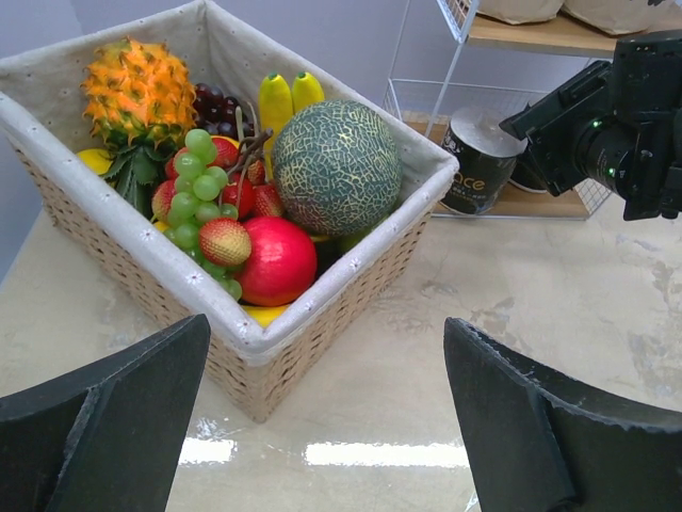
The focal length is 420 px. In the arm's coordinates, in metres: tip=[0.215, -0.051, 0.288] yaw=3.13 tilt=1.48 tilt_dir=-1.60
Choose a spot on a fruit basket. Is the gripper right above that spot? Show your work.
Fruit basket: at (257, 363)
Going straight down, the gripper lands at: (294, 469)
Error right in the image ≈ -0.031 m
Error up in the image ≈ 0.037 m
Image right, in the arm's axes = (cos(yaw), sin(yaw)) = (cos(3.13), sin(3.13)) = (-1.000, 0.012)
Image up, in the arm's axes = (-sin(yaw), cos(yaw)) = (-0.012, -1.000)
Move = error right × image right + error up × image up = -0.031 × (-1.000, 0.012) + 0.037 × (-0.012, -1.000) = (0.031, -0.037) m
Goal = tip + move = (0.215, -0.051) + (0.031, -0.037) = (0.246, -0.088) m
Distance to move = √(0.031² + (-0.037)²) = 0.048 m
Lined up (within 0.02 m)? 0.048 ≥ 0.02, so no
